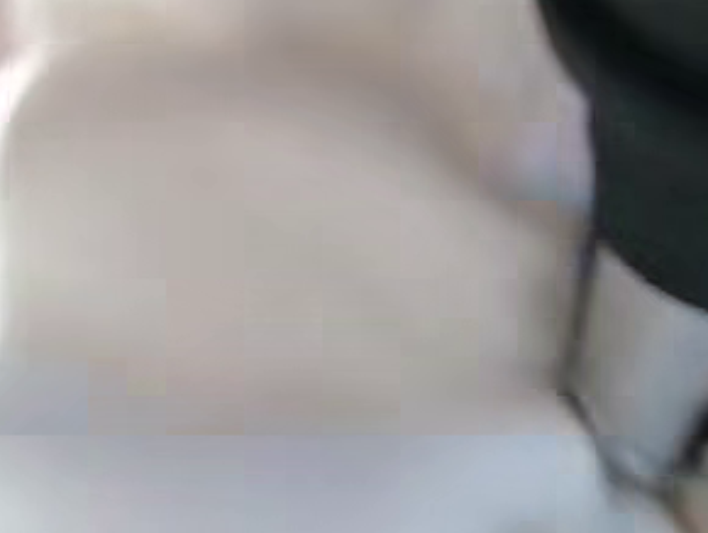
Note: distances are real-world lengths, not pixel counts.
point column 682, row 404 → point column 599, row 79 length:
4.4 cm
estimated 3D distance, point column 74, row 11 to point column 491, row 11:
5.4 cm
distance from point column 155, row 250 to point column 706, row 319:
6.5 cm
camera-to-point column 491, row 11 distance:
9.9 cm
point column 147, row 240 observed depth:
9.3 cm
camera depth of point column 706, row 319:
8.5 cm
